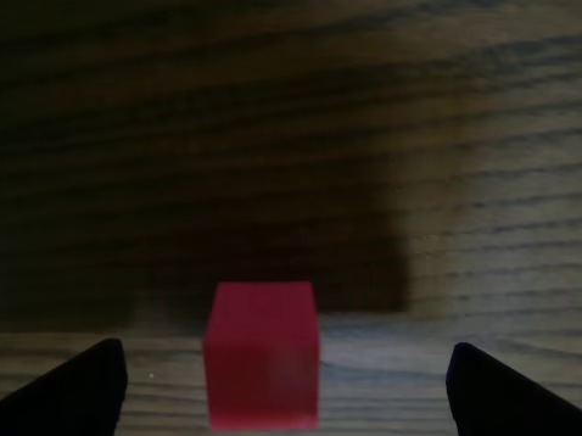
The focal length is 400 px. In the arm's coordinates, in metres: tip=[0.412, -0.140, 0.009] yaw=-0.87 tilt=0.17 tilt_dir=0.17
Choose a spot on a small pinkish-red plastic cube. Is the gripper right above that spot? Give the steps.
Small pinkish-red plastic cube: pixel (263, 353)
Spot straight below the gripper: (282, 366)
Error right in the picture ≈ -0.004 m
Error up in the picture ≈ 0.014 m
Picture right, in the arm's axes = (cos(yaw), sin(yaw)) = (cos(-0.87), sin(-0.87)) = (0.645, -0.764)
Picture up, in the arm's axes = (-sin(yaw), cos(yaw)) = (0.764, 0.645)
Move = error right × picture right + error up × picture up = -0.004 × (0.645, -0.764) + 0.014 × (0.764, 0.645) = (0.008, 0.012) m
New position = tip + move = (0.412, -0.140) + (0.008, 0.012) = (0.420, -0.128) m
Length of the move = √(0.008² + 0.012²) = 0.014 m
Lined up (within 0.02 m)? 0.014 < 0.02, so yes
